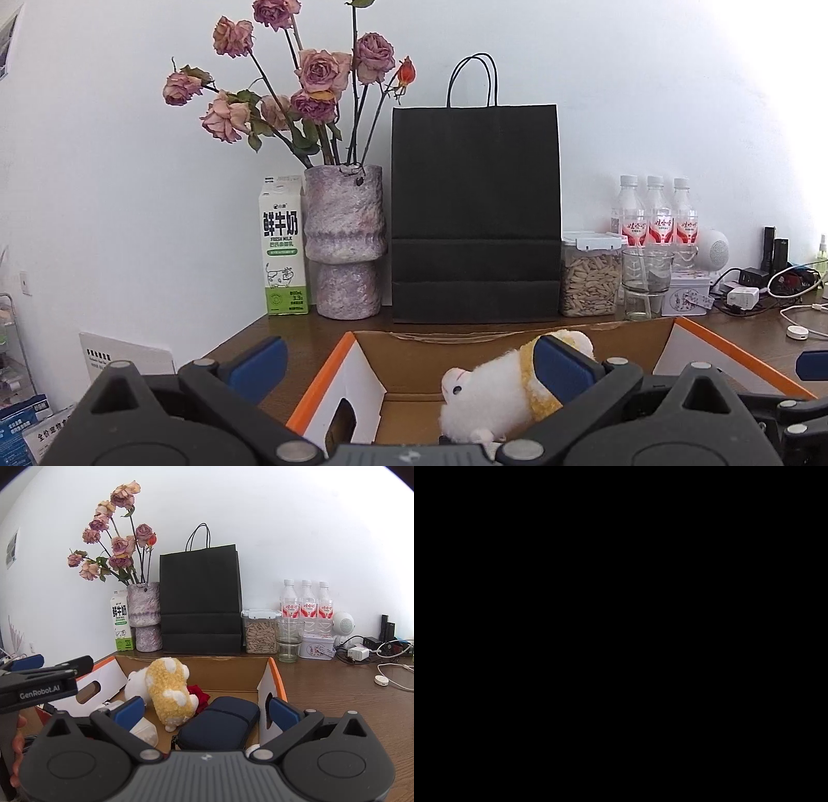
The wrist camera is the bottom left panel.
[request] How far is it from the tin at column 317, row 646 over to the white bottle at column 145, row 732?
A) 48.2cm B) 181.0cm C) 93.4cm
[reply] A
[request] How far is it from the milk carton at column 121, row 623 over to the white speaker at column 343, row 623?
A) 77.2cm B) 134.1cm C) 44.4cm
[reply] A
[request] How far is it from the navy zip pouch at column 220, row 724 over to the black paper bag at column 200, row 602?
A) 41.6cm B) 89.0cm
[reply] A
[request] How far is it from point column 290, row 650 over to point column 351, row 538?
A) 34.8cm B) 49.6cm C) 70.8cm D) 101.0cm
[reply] B
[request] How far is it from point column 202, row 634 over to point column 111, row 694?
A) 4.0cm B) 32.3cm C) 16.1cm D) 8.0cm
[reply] B
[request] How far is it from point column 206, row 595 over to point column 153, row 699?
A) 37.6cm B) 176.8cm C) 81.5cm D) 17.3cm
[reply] A
